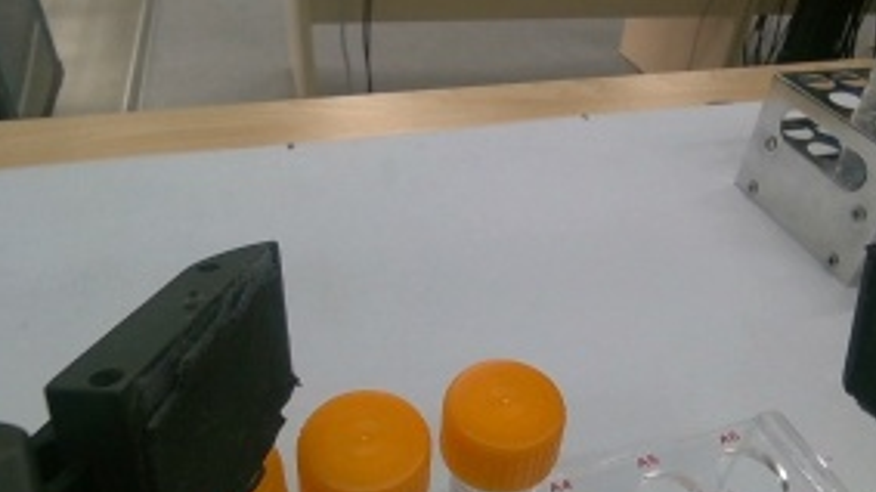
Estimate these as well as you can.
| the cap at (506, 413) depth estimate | 11.1 centimetres |
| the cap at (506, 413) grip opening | 1.9 centimetres |
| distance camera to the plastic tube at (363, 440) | 10.3 centimetres |
